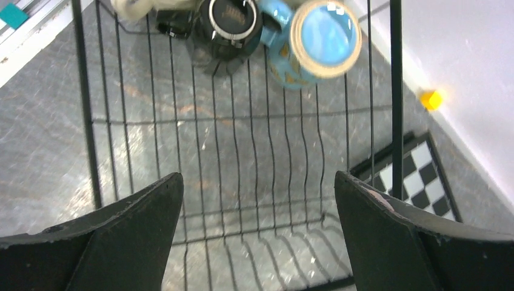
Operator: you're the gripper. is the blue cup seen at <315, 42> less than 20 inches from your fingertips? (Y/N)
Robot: Y
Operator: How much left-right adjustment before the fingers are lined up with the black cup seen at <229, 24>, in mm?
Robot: Left 28 millimetres
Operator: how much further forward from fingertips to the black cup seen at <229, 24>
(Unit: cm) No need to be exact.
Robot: 17 centimetres
